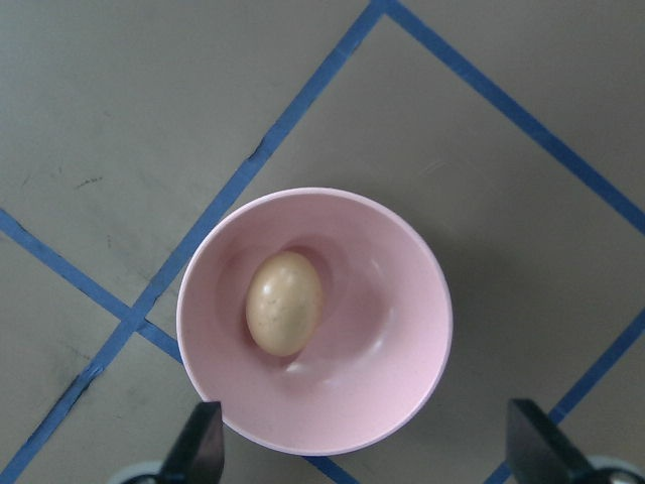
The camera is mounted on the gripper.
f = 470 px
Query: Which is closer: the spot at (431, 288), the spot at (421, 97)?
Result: The spot at (431, 288)
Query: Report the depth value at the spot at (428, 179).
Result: 274 millimetres
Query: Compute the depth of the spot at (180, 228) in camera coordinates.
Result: 280 millimetres
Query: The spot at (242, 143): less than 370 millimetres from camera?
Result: Yes
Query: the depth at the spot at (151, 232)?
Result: 281 millimetres
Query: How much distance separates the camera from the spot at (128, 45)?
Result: 269 millimetres
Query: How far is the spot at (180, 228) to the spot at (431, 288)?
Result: 151 millimetres
